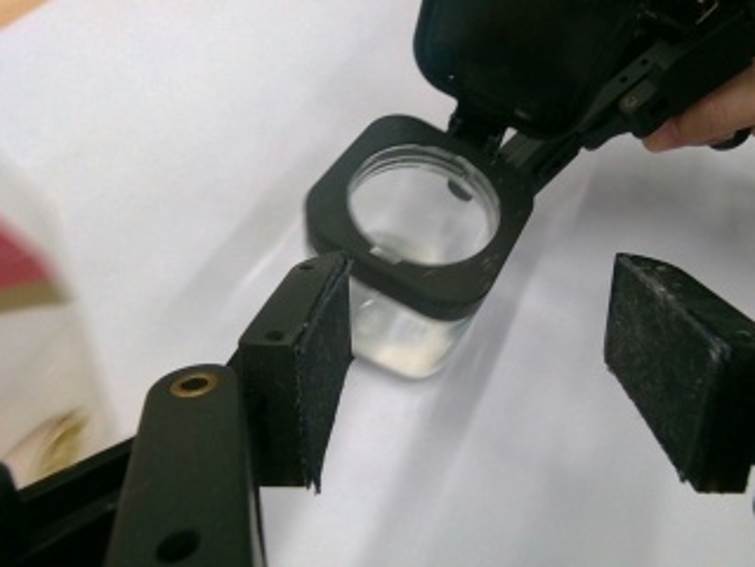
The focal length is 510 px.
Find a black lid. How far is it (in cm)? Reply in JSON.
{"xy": [522, 55], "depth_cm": 17.4}
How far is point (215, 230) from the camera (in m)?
0.261
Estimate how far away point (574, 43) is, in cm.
16.5
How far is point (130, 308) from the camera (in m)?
0.233
